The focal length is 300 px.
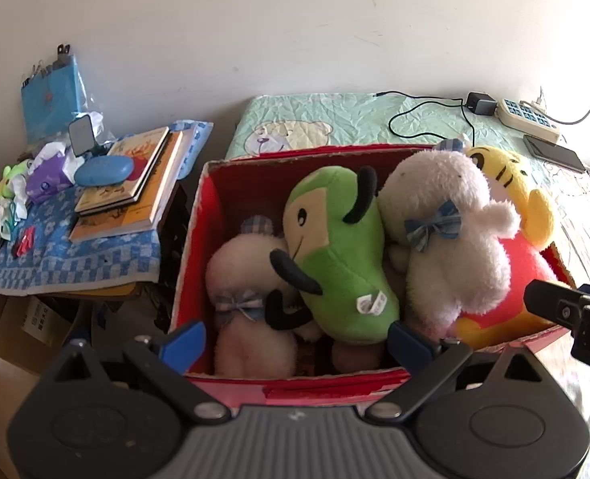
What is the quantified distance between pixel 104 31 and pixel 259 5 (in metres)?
0.364

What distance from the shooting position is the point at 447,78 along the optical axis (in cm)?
54.4

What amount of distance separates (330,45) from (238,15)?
0.664 ft

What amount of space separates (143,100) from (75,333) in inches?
27.36

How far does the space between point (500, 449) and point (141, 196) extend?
0.509 m

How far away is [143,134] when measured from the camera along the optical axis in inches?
21.22

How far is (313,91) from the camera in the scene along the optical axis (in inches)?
24.07

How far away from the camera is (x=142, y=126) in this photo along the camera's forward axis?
2.205 ft

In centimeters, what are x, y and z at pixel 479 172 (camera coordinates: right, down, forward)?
(12.1, -4.5, 16.7)

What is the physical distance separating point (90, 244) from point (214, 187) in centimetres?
29.4

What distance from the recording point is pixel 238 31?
1.649 feet

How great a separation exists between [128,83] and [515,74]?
93.7 centimetres

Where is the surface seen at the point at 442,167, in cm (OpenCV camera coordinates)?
(9.2, -4.6, 16.7)

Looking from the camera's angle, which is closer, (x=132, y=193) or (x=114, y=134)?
(x=132, y=193)

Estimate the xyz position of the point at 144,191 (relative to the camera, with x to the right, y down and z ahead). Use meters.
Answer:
(-0.249, -0.081, 0.446)

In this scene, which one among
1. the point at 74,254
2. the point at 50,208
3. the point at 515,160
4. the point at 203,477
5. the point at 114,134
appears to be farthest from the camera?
the point at 114,134

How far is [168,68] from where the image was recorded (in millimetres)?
558

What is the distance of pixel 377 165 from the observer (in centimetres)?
26.5

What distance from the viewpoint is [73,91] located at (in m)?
0.503

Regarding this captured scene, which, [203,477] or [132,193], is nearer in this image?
[203,477]

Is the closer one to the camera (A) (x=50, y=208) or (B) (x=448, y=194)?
(B) (x=448, y=194)

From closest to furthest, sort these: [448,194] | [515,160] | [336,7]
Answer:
[448,194] < [515,160] < [336,7]

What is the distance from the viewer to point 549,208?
15.9cm
